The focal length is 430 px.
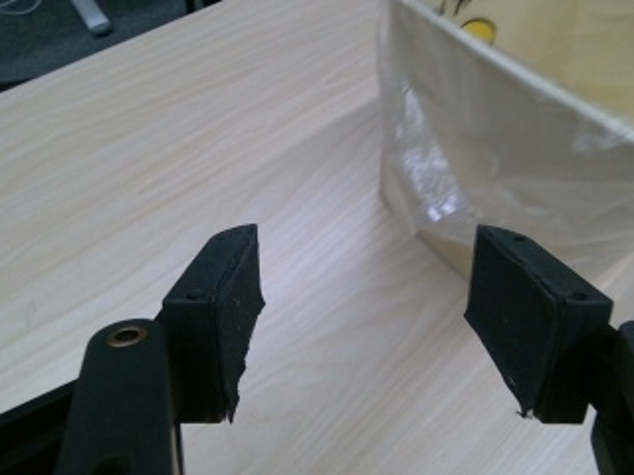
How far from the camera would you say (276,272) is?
269 millimetres

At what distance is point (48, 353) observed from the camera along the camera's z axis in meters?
0.25

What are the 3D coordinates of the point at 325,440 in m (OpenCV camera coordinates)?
(0.005, 0.103, 0.217)

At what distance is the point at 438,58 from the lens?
16.6cm

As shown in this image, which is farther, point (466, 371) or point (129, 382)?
point (466, 371)

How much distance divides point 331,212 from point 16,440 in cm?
23.9

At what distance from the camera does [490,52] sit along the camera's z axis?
0.15 metres

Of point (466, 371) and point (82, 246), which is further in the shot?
point (82, 246)

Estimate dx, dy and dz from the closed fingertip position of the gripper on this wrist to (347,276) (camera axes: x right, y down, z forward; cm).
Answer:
(0.5, 1.8, 15.4)

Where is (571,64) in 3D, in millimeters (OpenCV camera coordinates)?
(168, -115, 276)

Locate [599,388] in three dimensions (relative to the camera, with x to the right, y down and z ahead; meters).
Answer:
(0.047, 0.025, 0.070)

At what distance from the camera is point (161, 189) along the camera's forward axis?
0.31 metres

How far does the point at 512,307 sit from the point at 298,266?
19.3 cm

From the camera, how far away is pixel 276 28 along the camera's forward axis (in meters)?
0.41

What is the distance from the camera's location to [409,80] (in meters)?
0.18

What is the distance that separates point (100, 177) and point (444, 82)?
25.5 centimetres

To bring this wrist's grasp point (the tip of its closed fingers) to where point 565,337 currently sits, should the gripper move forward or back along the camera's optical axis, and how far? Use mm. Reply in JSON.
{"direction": "back", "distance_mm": 40}

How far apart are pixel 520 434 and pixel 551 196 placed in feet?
0.43

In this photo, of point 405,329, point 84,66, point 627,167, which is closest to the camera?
point 627,167

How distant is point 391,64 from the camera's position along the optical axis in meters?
0.19

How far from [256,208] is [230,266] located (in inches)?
8.31

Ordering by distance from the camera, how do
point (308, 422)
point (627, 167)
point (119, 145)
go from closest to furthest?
point (627, 167) < point (308, 422) < point (119, 145)

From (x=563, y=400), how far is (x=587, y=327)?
0.01 m

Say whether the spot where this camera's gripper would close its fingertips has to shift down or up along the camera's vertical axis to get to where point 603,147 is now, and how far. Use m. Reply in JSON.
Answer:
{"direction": "up", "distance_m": 0.035}

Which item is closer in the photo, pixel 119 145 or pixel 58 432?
pixel 58 432

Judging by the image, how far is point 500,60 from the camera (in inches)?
5.84

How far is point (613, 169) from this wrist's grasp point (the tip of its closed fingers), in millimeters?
90
